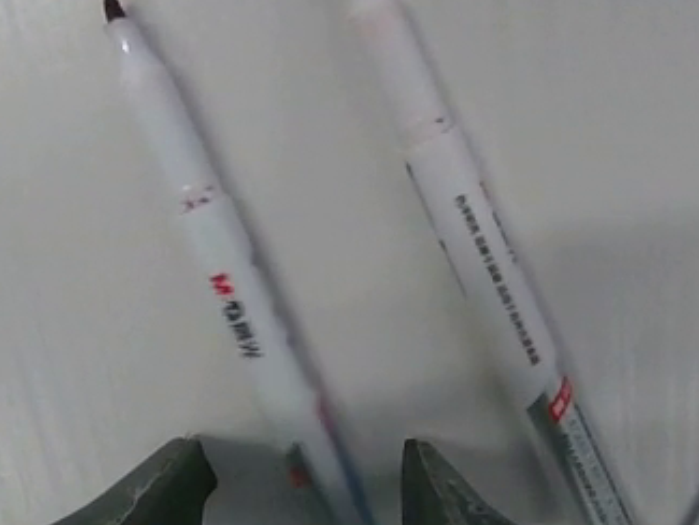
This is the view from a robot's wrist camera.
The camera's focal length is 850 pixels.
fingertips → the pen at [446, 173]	53 millimetres
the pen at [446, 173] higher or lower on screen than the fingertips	higher
